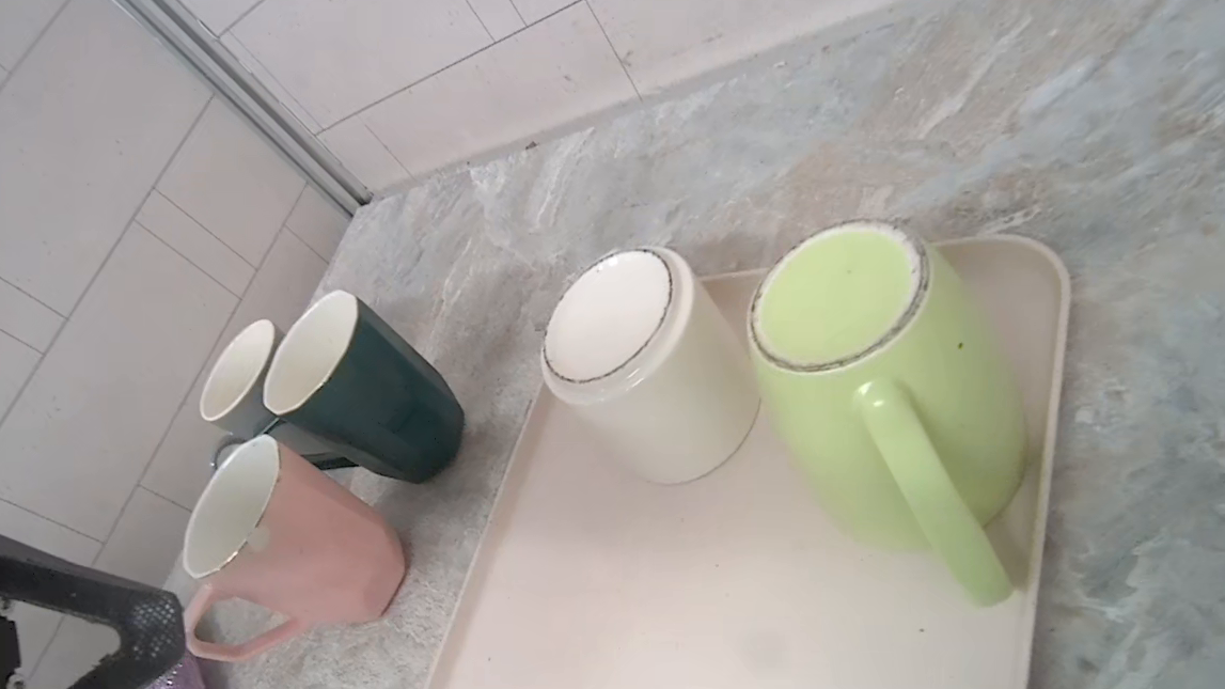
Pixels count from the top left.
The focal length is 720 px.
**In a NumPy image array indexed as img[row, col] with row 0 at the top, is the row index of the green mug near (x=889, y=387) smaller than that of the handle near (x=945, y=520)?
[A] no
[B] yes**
[B]

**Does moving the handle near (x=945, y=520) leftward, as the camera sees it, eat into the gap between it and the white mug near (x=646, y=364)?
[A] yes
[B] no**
[A]

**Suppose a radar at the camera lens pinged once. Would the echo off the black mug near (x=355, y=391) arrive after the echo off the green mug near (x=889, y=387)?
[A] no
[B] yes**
[B]

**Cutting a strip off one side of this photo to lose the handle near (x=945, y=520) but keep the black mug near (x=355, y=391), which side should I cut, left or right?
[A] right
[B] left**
[A]

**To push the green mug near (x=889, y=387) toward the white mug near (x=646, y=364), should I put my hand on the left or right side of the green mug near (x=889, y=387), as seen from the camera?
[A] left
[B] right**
[B]

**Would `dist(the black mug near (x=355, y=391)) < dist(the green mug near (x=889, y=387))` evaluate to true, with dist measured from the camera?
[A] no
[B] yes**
[A]

